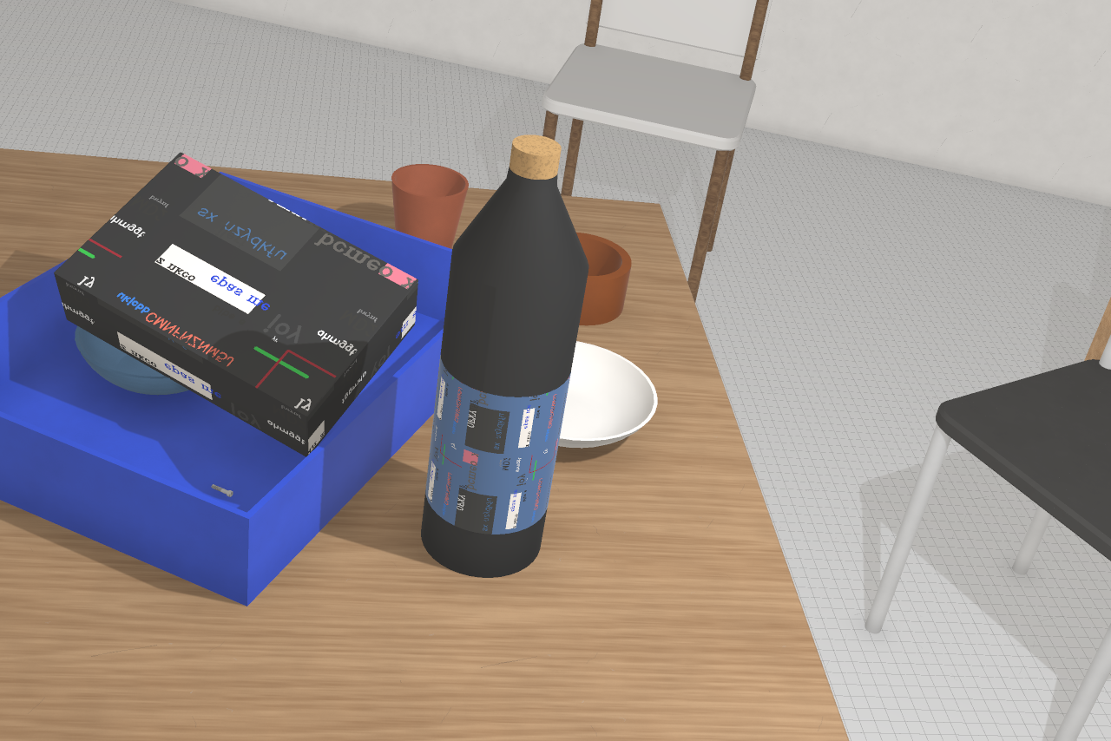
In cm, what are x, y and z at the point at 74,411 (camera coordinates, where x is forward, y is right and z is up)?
(104.7, -37.0, -3.2)

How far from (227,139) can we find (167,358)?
274.0cm

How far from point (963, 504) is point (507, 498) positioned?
197.1 cm

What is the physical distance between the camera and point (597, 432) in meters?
1.119

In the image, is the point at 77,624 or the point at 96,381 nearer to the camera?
the point at 77,624

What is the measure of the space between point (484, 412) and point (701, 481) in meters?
0.270

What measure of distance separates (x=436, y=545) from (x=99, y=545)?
0.753 ft

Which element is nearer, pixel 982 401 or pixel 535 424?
pixel 535 424

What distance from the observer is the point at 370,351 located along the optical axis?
1.025m

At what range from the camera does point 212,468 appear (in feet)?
3.324

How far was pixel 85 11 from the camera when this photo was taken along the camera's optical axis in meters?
4.245

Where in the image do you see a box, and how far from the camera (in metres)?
(239, 301), 1.014 metres

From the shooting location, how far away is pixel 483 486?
91.4 cm

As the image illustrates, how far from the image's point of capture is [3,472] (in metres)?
0.941

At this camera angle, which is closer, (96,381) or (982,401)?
(96,381)

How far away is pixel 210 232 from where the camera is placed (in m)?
1.045

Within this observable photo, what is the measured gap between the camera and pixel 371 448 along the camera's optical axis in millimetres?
1014

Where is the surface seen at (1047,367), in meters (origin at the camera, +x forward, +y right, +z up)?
(3.206, 1.156, 0.007)
